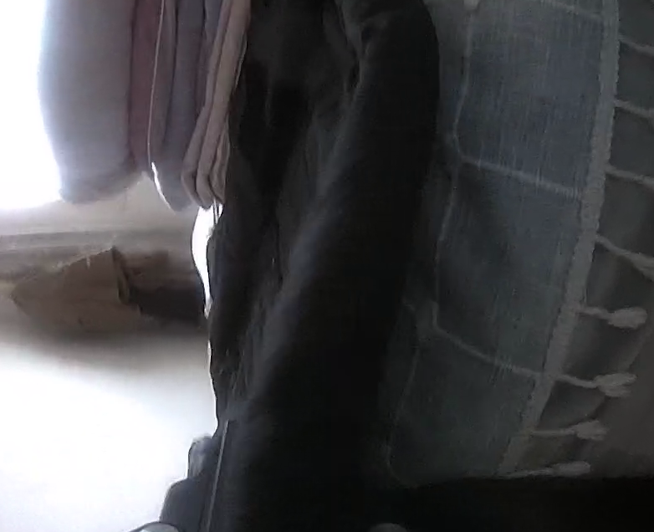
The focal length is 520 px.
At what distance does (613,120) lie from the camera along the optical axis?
174 millimetres

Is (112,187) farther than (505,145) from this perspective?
Yes

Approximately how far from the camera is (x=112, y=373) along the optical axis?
226.1 centimetres

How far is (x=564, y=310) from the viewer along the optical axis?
0.631 ft

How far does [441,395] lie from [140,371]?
2.353 metres

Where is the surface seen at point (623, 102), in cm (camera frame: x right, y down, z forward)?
(11.7, -6.6, 17.2)

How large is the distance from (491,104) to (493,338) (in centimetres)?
9.5

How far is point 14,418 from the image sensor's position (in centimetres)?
173.9

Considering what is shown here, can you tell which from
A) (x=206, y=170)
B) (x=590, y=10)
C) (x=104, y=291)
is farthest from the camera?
(x=104, y=291)

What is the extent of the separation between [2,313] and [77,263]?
29.81 inches

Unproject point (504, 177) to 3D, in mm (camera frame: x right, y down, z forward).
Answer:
(71, -36, 197)

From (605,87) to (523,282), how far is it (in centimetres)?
8.6

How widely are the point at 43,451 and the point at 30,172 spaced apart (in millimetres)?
1671

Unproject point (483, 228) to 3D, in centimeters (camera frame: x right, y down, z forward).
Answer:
(6.4, -1.6, 20.4)

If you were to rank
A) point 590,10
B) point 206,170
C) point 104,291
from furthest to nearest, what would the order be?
point 104,291, point 206,170, point 590,10

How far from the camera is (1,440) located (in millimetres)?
1589

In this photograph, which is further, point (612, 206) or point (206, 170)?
point (206, 170)

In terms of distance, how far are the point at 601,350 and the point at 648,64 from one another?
4.72 inches

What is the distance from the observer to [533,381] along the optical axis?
201 millimetres

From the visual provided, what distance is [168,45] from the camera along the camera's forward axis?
82.9 centimetres

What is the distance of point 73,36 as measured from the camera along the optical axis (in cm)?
78.5

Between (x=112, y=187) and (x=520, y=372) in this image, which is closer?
(x=520, y=372)

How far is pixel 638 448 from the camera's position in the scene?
0.219 m
